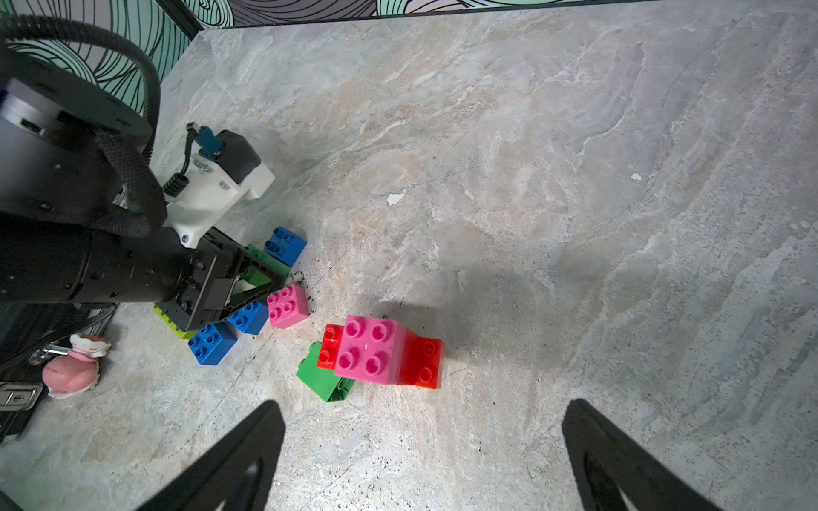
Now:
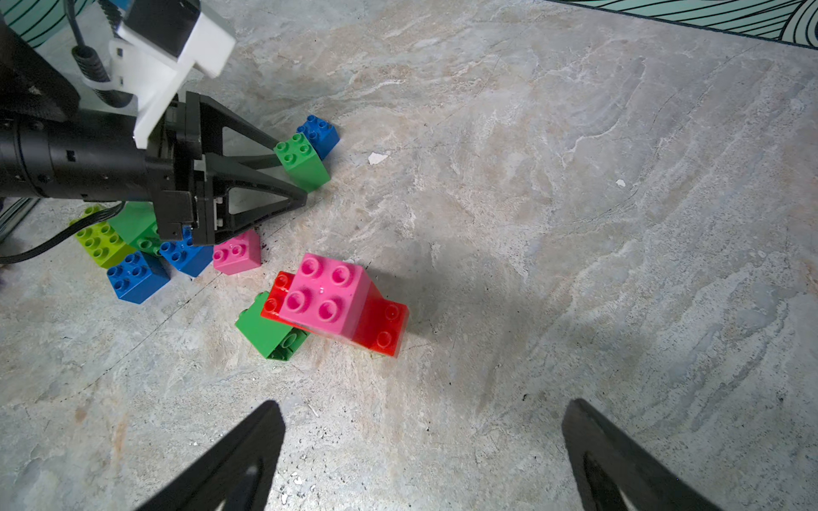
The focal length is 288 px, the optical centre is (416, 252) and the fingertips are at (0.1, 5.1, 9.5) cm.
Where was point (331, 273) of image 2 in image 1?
[372, 331]
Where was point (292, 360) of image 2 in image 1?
[348, 398]
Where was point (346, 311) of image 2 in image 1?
[388, 363]
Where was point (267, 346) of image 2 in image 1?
[326, 391]
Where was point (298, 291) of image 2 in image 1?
[347, 351]
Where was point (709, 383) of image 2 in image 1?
[763, 371]
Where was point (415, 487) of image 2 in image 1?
[476, 506]
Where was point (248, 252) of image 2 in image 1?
[297, 307]
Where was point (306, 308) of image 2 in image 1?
[355, 365]
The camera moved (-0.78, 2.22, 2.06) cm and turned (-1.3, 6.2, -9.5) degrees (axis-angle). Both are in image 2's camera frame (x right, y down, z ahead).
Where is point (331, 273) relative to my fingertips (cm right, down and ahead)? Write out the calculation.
Same point in image 1: (372, 331)
Lens distortion: small, but non-square pixels can throw off triangulation
Depth by eye ≈ 13.6 cm
Right of the camera = (x − centre x) × depth / focal length = (331 − 416) × 13.6 / 288 = -4.0 cm
Down from the camera = (y − centre y) × depth / focal length = (273 − 252) × 13.6 / 288 = 1.0 cm
Offset = (right, down, depth) − fingertips = (-4.0, 1.0, 13.6) − (0.1, 5.1, 9.5) = (-4.1, -4.1, 4.1) cm
Between the fingers? no
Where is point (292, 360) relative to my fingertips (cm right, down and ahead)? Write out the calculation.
Same point in image 1: (348, 398)
Lens distortion: small, but non-square pixels can throw off triangulation
Depth by eye ≈ 23.7 cm
Right of the camera ≈ -10.3 cm
Down from the camera ≈ 8.3 cm
Offset = (right, down, depth) − fingertips = (-10.3, 8.3, 23.7) − (0.1, 5.1, 9.5) = (-10.4, 3.2, 14.2) cm
Between the fingers? no
